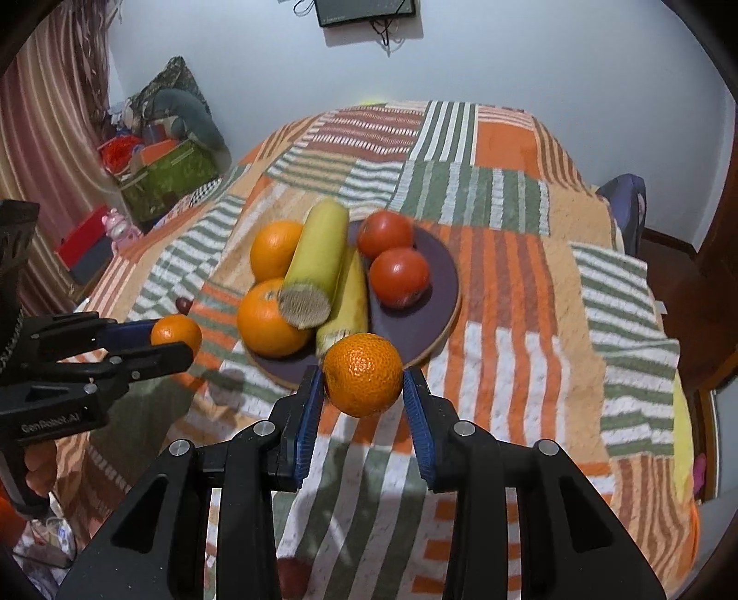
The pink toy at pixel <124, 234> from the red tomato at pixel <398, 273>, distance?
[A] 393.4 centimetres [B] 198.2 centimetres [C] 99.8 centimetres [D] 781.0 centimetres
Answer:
C
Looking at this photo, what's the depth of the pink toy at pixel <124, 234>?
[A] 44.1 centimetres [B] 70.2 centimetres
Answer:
B
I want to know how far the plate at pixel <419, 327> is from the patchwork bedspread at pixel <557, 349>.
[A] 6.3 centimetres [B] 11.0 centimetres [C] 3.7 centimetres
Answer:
B
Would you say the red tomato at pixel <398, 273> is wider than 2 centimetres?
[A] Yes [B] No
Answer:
A
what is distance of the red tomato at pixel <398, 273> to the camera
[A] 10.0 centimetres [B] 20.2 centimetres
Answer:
B
